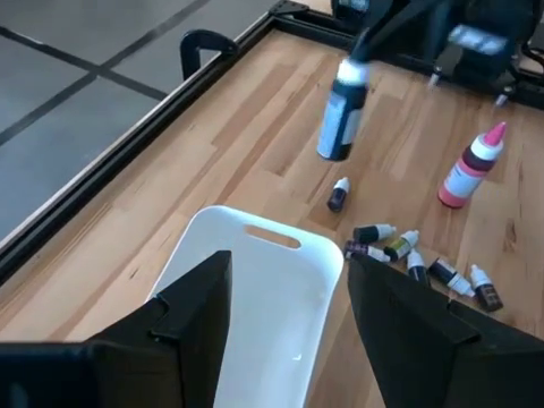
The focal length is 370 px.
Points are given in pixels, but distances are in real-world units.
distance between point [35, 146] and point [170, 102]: 154.9 cm
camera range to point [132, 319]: 6.3 cm
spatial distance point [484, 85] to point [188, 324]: 69.6 cm
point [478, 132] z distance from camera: 55.9 cm
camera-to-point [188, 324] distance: 6.2 cm
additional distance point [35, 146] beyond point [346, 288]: 133.7 cm
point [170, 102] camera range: 53.7 cm
